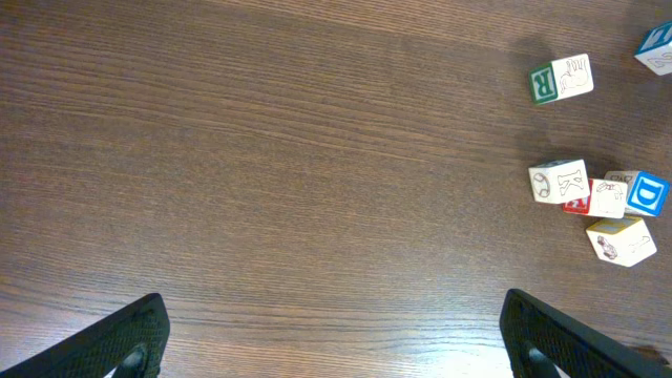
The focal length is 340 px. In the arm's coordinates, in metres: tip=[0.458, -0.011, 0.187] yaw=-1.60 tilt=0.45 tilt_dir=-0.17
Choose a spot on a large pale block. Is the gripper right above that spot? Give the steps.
Large pale block: at (622, 240)
Where the gripper would land: (320, 227)
Error right in the picture ≈ 0.247 m
Error up in the picture ≈ -0.008 m
Picture right, in the arm's axes = (cos(yaw), sin(yaw)) = (cos(-1.60), sin(-1.60)) = (-0.029, -1.000)
Picture up, in the arm's axes = (-sin(yaw), cos(yaw)) = (1.000, -0.029)
Move = error right · picture right + error up · picture up = 0.247 · (-0.029, -1.000) + (-0.008) · (1.000, -0.029) = (-0.015, -0.247) m
Target = tip + move = (0.458, -0.011) + (-0.015, -0.247) = (0.443, -0.258) m
Length of the move = √((-0.015)² + (-0.247)²) = 0.247 m
Lined up (within 0.02 m)? 0.247 ≥ 0.02, so no
